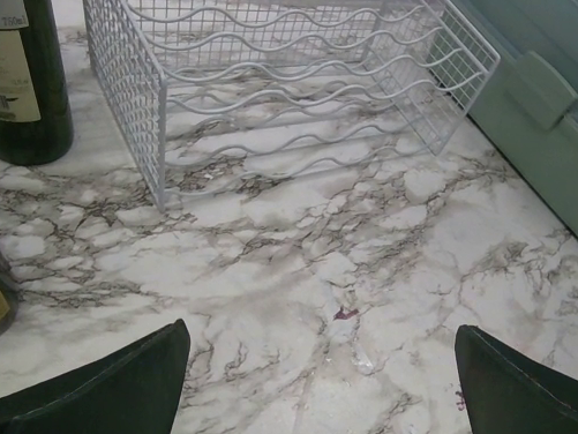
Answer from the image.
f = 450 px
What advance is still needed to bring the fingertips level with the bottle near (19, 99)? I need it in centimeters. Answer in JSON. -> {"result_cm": 24.7}
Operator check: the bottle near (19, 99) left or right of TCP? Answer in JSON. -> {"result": "left"}
